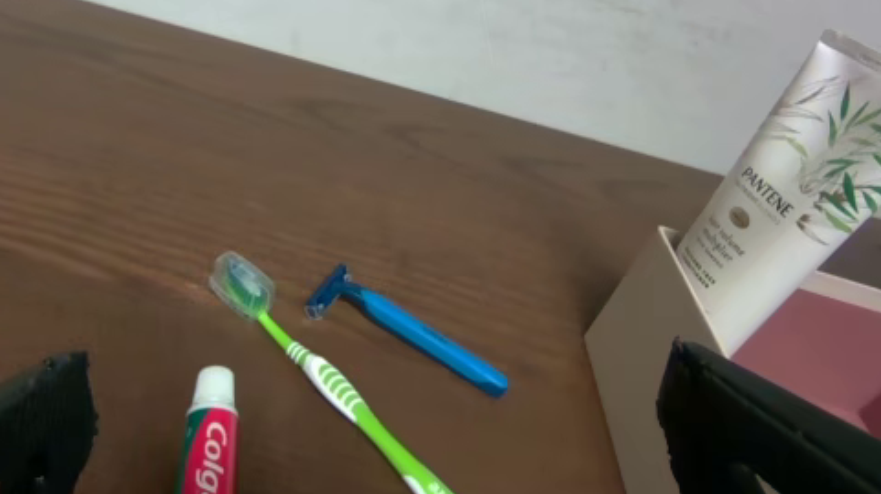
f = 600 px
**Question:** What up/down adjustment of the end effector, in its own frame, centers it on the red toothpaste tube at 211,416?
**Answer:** down: 4.8 in

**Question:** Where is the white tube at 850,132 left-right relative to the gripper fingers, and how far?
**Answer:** right: 7.8 in

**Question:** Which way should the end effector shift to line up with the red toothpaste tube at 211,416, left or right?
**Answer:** left

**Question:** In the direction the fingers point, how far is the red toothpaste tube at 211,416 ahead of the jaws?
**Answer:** 3.9 in

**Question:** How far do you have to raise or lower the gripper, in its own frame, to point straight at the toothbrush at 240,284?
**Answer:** down: 4.8 in

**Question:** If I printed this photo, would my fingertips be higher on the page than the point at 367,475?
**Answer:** yes

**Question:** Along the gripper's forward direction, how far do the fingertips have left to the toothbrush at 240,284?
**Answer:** 7.3 in

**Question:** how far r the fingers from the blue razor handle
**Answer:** 9.3 in

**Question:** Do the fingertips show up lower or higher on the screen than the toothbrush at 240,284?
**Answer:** lower

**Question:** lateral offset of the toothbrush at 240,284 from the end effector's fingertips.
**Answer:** left: 2.6 in

